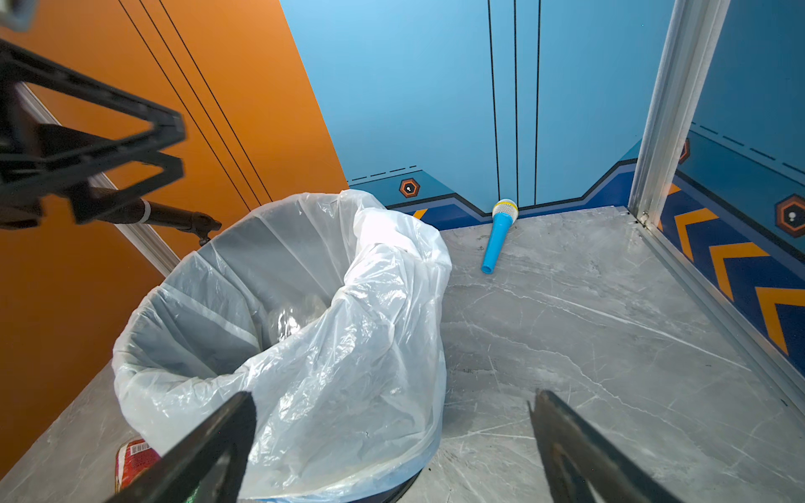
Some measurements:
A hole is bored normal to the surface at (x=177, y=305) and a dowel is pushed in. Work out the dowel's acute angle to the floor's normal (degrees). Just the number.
69

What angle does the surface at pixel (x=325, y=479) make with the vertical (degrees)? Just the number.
4

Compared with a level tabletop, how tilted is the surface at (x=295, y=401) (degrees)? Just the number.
52

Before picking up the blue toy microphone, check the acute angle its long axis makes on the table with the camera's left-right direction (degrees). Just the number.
66

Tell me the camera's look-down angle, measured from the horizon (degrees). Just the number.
37

